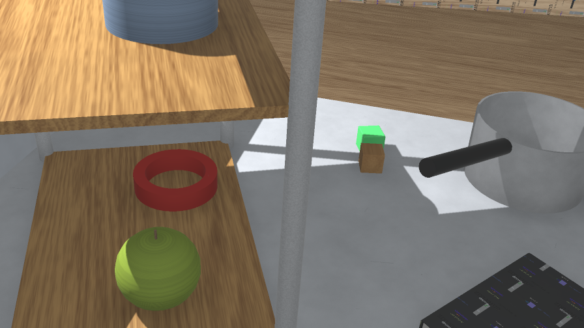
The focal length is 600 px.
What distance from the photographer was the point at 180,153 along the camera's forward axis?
31.62 inches

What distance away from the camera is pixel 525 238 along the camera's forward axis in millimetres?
750

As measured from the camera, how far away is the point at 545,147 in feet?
2.983

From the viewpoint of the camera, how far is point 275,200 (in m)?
0.785

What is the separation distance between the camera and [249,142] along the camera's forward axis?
903mm

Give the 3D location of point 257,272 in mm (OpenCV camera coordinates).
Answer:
(-38, 118, 658)

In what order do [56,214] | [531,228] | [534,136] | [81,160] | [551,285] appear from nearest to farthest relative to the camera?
[551,285]
[56,214]
[531,228]
[81,160]
[534,136]

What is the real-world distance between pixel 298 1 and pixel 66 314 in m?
0.399

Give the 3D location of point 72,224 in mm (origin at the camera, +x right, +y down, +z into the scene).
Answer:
(-257, 71, 707)

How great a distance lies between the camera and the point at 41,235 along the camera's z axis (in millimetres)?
688

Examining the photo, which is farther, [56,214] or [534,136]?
[534,136]

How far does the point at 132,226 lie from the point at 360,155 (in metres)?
0.331

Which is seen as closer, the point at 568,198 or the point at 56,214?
the point at 56,214

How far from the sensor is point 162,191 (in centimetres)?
73.1

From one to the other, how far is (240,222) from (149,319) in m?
0.176

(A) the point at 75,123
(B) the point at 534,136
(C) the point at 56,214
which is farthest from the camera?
(B) the point at 534,136

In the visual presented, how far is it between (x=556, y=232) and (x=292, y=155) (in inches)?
18.68

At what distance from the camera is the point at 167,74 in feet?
1.494

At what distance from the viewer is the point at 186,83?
444mm

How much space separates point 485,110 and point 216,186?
402mm

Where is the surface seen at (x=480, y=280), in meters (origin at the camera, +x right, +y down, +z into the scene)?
(0.212, 0.132, 0.682)

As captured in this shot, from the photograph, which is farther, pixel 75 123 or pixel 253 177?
pixel 253 177

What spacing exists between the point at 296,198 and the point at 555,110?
0.574 meters
